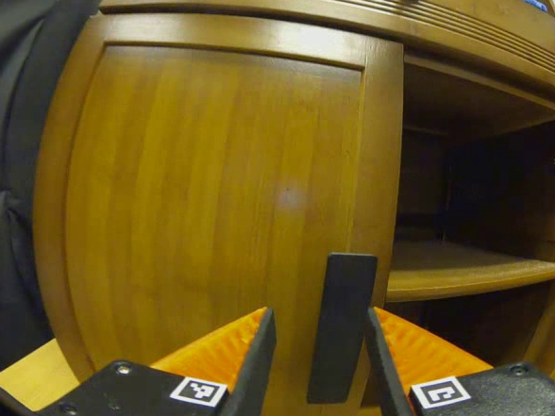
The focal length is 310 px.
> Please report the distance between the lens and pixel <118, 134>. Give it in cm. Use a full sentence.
Pixel <118, 134> lies at roughly 18.4 centimetres from the camera.
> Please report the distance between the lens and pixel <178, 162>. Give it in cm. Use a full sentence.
Pixel <178, 162> lies at roughly 18.9 centimetres from the camera.
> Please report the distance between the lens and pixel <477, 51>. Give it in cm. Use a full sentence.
Pixel <477, 51> lies at roughly 18.7 centimetres from the camera.
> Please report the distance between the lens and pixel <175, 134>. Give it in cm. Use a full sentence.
Pixel <175, 134> lies at roughly 18.8 centimetres from the camera.
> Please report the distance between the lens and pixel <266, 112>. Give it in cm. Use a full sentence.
Pixel <266, 112> lies at roughly 19.0 centimetres from the camera.
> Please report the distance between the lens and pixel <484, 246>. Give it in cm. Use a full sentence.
Pixel <484, 246> lies at roughly 40.7 centimetres from the camera.
